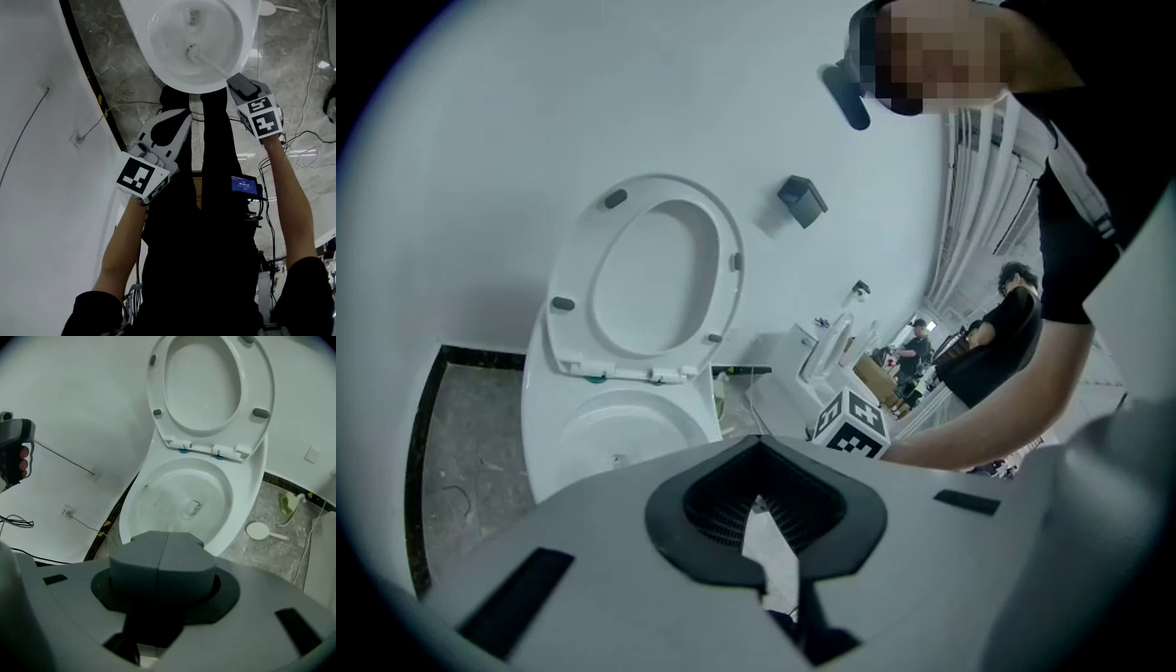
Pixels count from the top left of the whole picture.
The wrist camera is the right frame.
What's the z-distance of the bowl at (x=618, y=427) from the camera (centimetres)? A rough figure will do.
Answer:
39 cm
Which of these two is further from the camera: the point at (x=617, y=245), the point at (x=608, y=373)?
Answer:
The point at (x=608, y=373)
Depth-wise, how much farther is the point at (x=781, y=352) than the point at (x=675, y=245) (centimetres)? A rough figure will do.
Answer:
82 cm
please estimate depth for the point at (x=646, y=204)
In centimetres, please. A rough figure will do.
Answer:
27 cm
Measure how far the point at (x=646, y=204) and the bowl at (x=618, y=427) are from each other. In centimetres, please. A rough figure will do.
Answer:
48 cm
